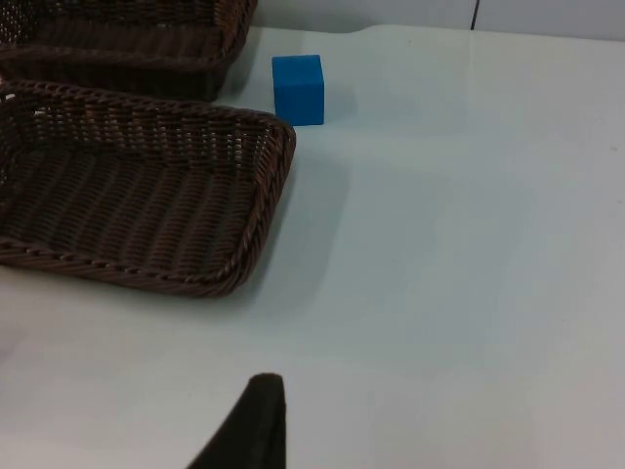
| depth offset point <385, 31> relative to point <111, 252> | 9.4 inches |
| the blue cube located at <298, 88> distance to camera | 22.5 inches |
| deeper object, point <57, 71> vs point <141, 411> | point <57, 71> |
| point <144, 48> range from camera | 26.0 inches |
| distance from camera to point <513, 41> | 27.7 inches |
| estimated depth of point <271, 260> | 19.4 inches |
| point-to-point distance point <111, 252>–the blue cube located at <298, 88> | 9.2 inches |
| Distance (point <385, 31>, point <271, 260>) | 14.7 inches |
